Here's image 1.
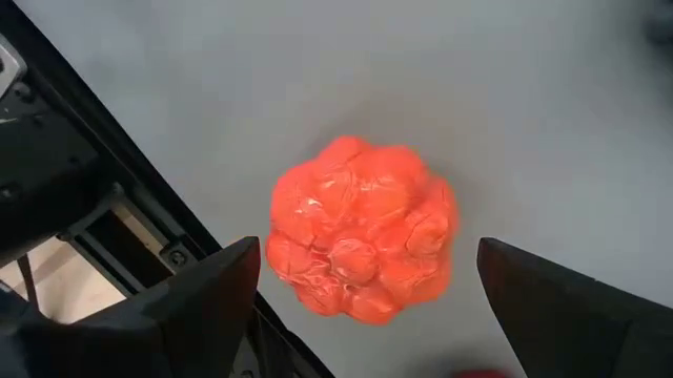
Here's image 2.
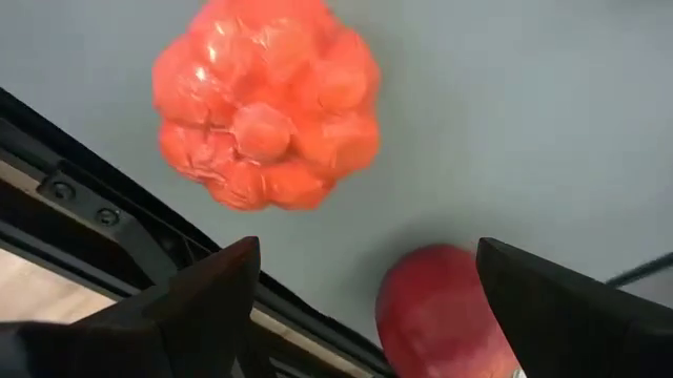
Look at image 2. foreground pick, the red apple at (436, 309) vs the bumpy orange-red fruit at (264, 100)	the bumpy orange-red fruit
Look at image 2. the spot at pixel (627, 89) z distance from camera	15.1 cm
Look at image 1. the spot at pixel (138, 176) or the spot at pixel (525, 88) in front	the spot at pixel (525, 88)
